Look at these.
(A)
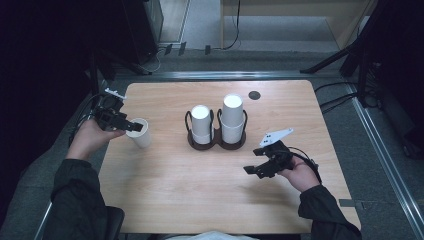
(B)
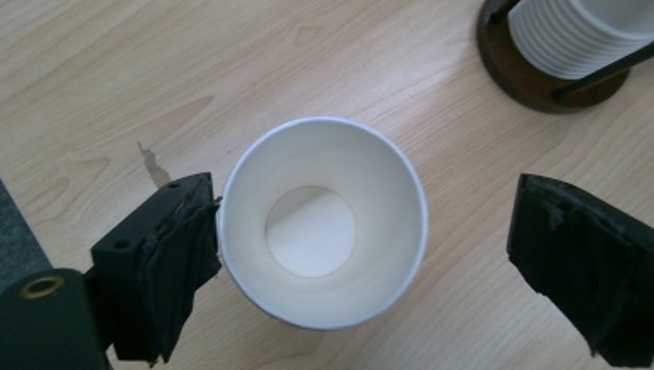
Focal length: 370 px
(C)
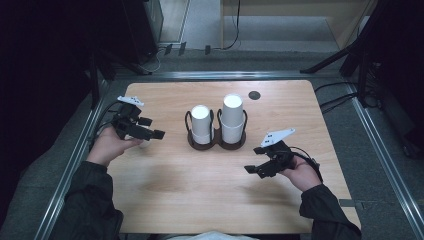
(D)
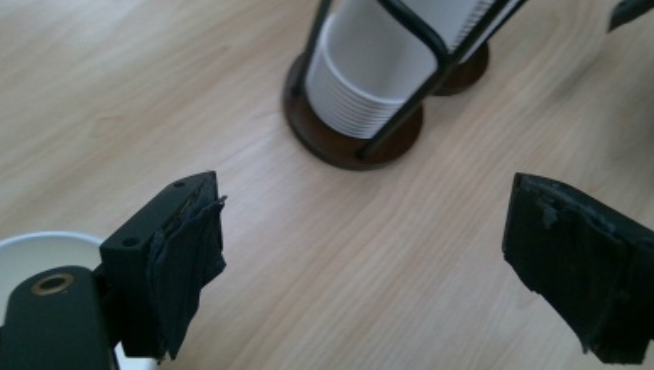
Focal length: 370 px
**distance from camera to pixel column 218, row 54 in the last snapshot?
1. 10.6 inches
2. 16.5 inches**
1

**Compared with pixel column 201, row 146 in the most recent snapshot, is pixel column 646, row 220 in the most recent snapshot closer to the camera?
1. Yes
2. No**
2

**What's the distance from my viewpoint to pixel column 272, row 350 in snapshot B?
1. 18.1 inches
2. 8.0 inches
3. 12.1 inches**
2

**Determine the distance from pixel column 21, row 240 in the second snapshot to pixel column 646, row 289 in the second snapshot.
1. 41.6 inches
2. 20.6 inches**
1

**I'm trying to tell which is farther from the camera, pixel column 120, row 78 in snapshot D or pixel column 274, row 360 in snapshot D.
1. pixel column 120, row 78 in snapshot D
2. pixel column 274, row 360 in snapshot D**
1

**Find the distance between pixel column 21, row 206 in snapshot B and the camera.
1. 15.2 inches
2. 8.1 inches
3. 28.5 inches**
2

